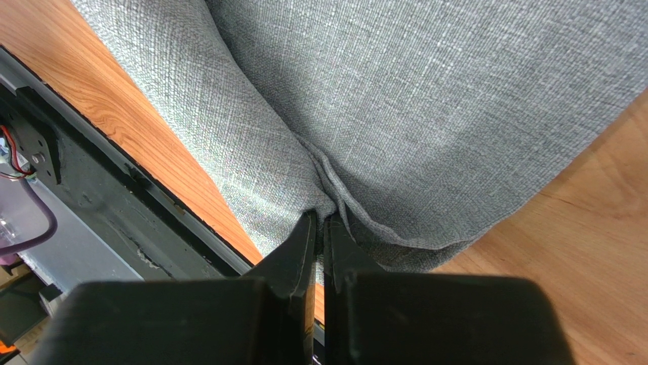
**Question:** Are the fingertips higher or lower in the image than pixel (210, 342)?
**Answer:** The fingertips are higher in the image.

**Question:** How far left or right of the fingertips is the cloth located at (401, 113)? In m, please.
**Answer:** Best guess: 0.029 m right.

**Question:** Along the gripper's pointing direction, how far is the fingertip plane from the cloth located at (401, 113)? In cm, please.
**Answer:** Around 0.8 cm to go.

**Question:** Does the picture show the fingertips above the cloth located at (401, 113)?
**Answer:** No.

